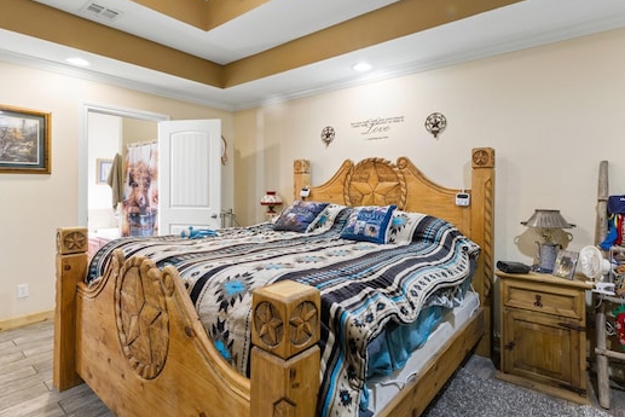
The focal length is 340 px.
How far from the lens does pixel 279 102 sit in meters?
4.18

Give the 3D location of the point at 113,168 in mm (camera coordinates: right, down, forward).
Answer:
(-3192, -651, 5568)

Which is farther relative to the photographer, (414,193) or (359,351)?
(414,193)

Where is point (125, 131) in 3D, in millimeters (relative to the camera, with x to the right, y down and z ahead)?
(-3179, -1326, 5868)

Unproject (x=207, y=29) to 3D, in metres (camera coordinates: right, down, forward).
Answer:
(-0.92, -1.57, 2.97)

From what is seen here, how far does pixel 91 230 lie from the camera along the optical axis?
616 cm

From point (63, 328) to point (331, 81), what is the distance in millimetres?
3042

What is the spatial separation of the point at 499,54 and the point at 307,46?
163 centimetres

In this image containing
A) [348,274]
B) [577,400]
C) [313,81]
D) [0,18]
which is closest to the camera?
[348,274]

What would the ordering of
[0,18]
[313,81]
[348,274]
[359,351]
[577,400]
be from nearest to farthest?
1. [359,351]
2. [348,274]
3. [577,400]
4. [0,18]
5. [313,81]

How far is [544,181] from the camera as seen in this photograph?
2491 mm

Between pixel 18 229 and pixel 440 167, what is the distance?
374 centimetres

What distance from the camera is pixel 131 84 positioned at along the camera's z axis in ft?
12.1

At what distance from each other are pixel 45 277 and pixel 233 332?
9.90ft

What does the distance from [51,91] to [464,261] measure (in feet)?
12.5

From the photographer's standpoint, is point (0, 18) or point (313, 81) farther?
point (313, 81)

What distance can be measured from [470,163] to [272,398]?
2.52 m

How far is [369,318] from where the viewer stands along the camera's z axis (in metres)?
1.21

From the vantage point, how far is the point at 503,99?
2650mm

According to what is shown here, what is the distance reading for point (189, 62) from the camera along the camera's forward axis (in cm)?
359

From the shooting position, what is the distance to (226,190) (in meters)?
4.65

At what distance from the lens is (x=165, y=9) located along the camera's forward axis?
8.83ft
